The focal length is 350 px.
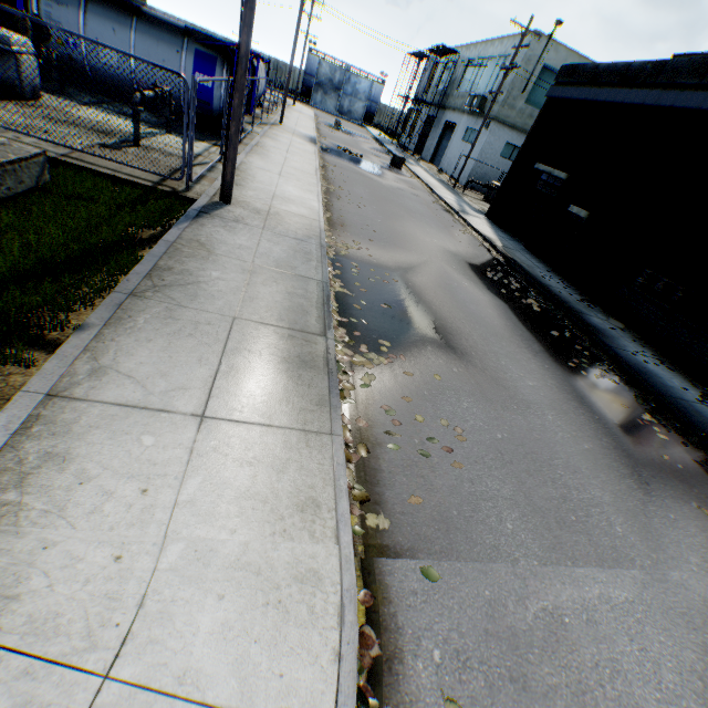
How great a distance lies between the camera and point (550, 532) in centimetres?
408

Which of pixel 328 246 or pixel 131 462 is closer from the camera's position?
pixel 131 462

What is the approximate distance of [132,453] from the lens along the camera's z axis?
3020 millimetres

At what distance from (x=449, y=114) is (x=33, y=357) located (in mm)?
40754

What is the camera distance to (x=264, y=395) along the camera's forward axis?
13.2ft

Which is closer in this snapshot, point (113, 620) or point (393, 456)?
point (113, 620)

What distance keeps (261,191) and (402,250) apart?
4403 mm

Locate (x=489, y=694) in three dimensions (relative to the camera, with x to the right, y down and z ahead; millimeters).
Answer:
(1024, 2571, 2676)

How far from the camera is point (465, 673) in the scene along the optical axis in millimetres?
2730

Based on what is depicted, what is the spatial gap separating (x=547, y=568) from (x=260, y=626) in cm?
298

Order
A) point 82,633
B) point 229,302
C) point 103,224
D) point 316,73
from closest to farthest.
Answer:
point 82,633 < point 229,302 < point 103,224 < point 316,73

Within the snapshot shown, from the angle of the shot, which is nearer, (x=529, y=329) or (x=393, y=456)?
(x=393, y=456)

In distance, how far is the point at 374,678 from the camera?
2525 mm

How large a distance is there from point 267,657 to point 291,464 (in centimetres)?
147

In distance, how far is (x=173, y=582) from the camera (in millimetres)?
2416

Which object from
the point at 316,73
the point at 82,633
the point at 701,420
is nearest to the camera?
the point at 82,633

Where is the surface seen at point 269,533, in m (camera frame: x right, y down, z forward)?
(-0.69, 1.46, 2.87)

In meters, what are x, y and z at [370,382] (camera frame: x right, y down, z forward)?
(0.23, 0.41, 5.15)

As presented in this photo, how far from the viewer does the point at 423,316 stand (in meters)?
7.54

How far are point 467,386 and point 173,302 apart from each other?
15.4 ft

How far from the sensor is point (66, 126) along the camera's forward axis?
9.02 m

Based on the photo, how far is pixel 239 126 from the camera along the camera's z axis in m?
7.53

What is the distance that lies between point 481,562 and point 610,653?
128 cm
